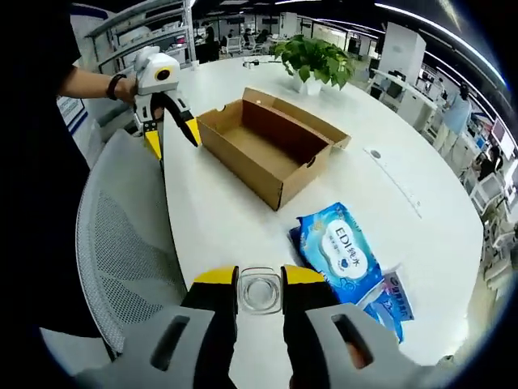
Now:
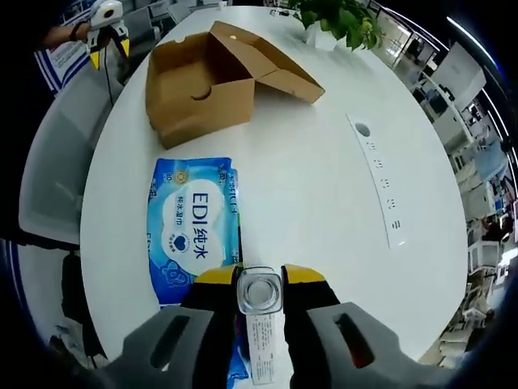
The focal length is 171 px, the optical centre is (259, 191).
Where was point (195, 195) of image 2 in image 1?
[337, 231]
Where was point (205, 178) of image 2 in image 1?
[335, 219]
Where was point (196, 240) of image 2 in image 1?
[351, 256]
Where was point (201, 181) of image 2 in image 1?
[335, 222]
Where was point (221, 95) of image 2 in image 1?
[317, 160]
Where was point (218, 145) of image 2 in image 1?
[311, 197]
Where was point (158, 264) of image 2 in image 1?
[338, 285]
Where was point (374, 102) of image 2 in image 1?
[369, 128]
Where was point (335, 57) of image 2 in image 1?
[326, 99]
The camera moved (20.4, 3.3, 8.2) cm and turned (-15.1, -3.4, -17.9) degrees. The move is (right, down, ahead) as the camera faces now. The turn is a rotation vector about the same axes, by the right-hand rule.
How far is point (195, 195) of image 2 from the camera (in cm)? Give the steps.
Same point in image 1: (337, 231)
Lens distortion: too large to triangulate
Depth by eye ≈ 18.7 cm
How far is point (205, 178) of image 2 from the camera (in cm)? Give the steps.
Same point in image 1: (335, 219)
Lens distortion: too large to triangulate
Depth by eye ≈ 19.6 cm
